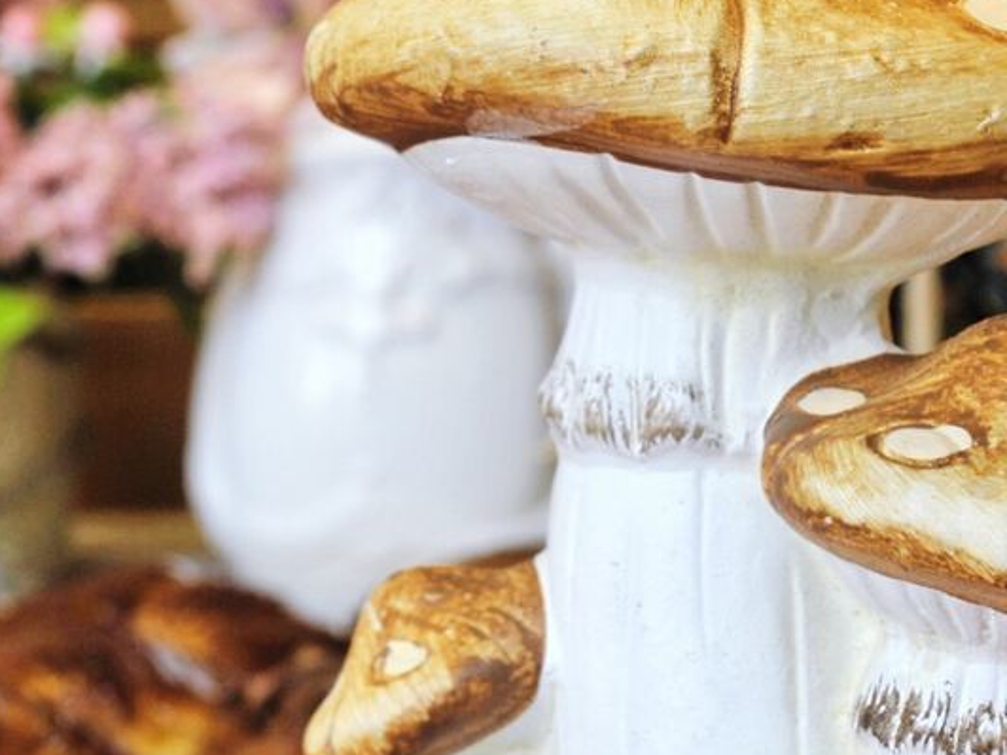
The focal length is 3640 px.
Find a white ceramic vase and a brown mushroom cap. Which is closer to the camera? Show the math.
White ceramic vase: at (371, 385), depth ≈ 99.1 cm
Brown mushroom cap: at (750, 12), depth ≈ 48.8 cm
Depths: 48.8 < 99.1
Closer: brown mushroom cap
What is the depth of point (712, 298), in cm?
51.9
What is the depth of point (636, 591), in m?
0.521
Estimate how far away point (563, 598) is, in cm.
53.0
